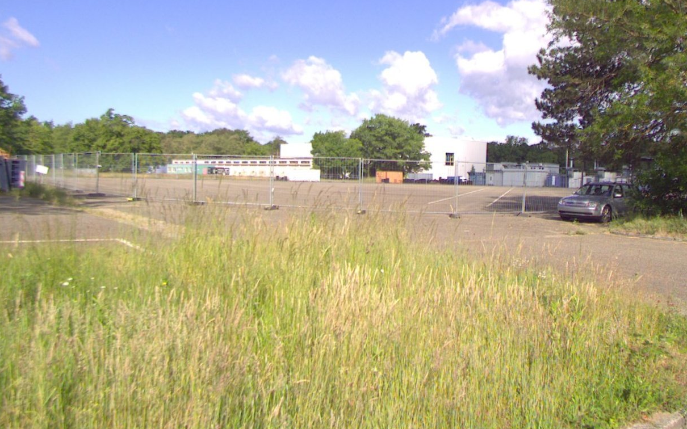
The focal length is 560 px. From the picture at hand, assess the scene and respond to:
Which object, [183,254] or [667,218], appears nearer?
[183,254]

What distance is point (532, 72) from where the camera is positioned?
24.8 meters

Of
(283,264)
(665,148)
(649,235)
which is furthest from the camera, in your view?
(665,148)

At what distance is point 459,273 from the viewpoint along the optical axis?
6314mm

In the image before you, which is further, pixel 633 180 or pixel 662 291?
pixel 633 180

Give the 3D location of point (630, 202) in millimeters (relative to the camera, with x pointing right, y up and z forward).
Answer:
(9402, 368, 17834)

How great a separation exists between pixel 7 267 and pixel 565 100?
74.9ft

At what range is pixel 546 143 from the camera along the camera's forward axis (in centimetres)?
2468

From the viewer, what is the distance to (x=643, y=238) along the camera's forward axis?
14.5 metres

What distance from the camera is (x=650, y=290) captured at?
24.9 ft

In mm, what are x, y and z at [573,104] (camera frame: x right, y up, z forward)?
(9859, 4536, 23309)

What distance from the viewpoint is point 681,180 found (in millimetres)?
16877

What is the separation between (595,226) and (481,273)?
1346 centimetres

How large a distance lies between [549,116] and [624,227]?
11393 mm

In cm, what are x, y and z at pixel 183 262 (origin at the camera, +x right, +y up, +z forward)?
(-140, -40, 511)

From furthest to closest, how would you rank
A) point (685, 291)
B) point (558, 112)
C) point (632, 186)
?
point (558, 112)
point (632, 186)
point (685, 291)

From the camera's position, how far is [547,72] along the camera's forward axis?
24322 mm

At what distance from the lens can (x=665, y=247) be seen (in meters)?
12.4

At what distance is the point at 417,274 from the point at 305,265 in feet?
5.94

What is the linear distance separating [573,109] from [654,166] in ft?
21.9

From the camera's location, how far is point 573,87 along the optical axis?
75.0ft

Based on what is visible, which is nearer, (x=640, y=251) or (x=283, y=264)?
(x=283, y=264)

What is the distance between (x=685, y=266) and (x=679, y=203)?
9.06 meters
